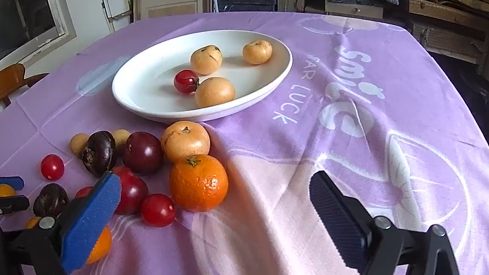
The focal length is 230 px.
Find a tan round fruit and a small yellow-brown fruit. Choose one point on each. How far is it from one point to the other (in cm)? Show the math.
Tan round fruit: pixel (184, 139), depth ≈ 19.9 cm
Small yellow-brown fruit: pixel (205, 60), depth ≈ 32.3 cm
Difference in the image plane ≈ 9.5 cm
Depth difference = 32.3 - 19.9 = 12.4 cm
Total distance = √(difference in the image plane² + depth difference²) = √(9.5² + 12.4²) = 15.6 cm
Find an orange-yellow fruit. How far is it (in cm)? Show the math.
Pixel: (197, 178)
Edge pixels: (170, 191), (227, 175)
Size in pixels = √((227 - 170)² + (191 - 175)²) = 59 px
Real size ≈ 4.4 cm
Depth = focal length × real size / size in pixels = 230 × 4.4 / 59 = 17.2 cm
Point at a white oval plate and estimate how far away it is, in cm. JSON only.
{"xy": [142, 86], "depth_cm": 34.2}
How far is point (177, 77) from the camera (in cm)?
29.9
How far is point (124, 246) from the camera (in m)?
0.153
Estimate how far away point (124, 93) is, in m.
0.300
